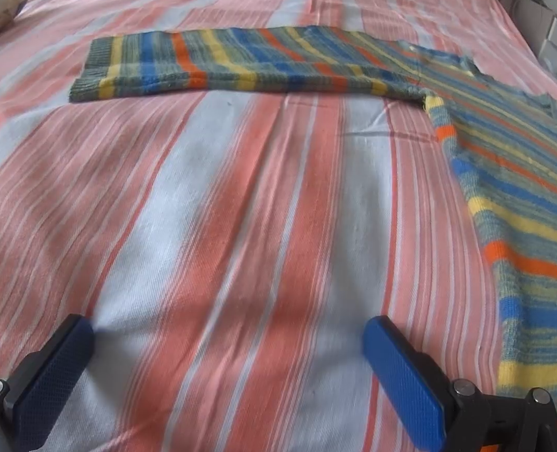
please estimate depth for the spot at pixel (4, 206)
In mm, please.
About 108 millimetres
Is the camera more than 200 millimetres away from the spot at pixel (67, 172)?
No
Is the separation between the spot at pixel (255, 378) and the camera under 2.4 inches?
No
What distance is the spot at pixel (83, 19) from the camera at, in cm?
About 27.1 centimetres
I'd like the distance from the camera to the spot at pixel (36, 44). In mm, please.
About 227 millimetres
